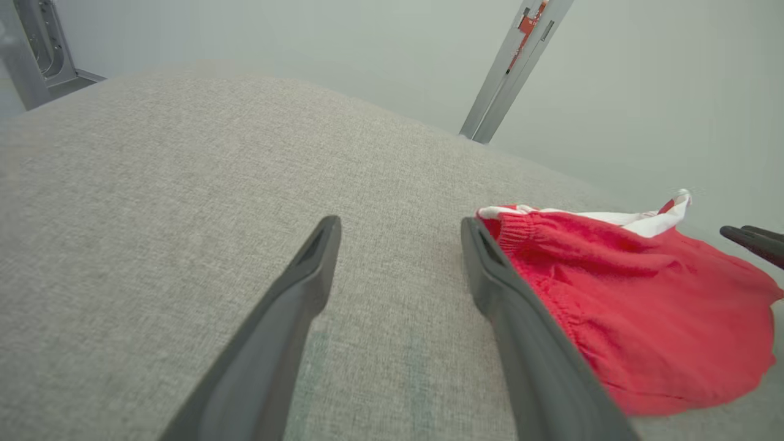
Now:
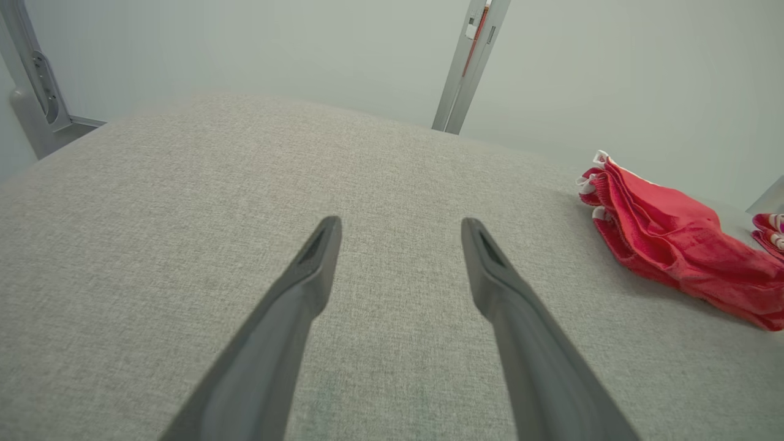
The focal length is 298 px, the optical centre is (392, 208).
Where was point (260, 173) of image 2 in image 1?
[233, 190]
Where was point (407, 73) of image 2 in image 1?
[442, 63]
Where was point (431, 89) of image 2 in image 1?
[467, 85]
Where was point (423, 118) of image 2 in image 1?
[453, 116]
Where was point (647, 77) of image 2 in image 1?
[720, 103]
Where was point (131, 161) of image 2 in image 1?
[68, 155]
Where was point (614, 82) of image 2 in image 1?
[680, 104]
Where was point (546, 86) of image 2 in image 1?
[601, 98]
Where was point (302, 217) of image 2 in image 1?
[275, 272]
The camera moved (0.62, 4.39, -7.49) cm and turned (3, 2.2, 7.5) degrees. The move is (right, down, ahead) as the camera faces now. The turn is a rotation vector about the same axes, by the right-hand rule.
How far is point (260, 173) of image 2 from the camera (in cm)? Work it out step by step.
Match in image 1: (233, 190)
Lens distortion: small
Corrected for the turn = (233, 190) rotated by (-3, -2.2, -7.5) degrees = (218, 227)
Parallax in y = 227 − 173 = 54 px
Pixels from centre = 227 − 208 = 19 px
Depth = (focal length × move down − pixels from centre × move ahead) ÷ parallax = (298 × 4.39 − 19 × (-7.49)) ÷ 54 = (1308.22 − (-142.31)) ÷ 54 = 1450.53 ÷ 54 = 26.9 cm
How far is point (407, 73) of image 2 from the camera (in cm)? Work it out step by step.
Match in image 1: (442, 63)
Lens distortion: small
Corrected for the turn = (442, 63) rotated by (-3, -2.2, -7.5) degrees = (412, 78)
Parallax in x = 412 − 407 = 5 px, too small to triangulate
Depth by eye ≈ 69.0 cm
